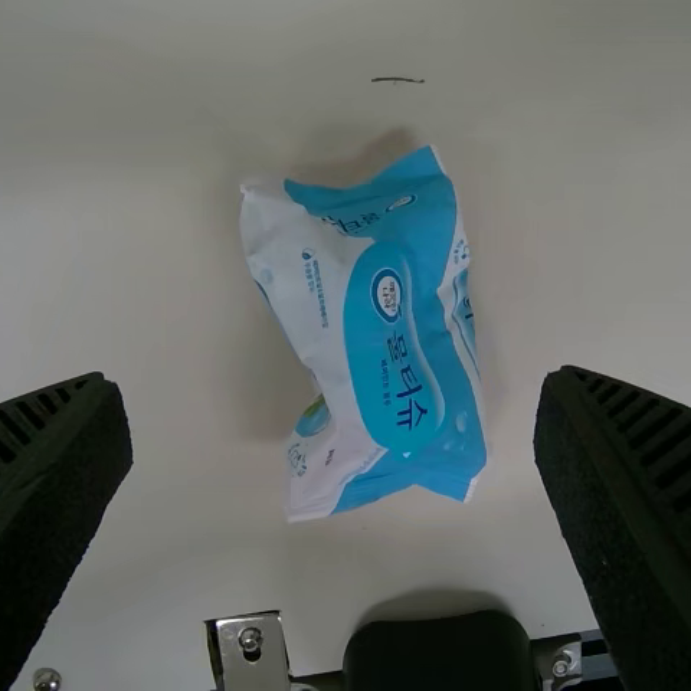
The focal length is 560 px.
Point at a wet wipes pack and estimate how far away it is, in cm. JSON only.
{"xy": [357, 267], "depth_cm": 18.8}
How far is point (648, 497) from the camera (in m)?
0.078
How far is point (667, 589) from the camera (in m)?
0.065
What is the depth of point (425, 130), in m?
0.243
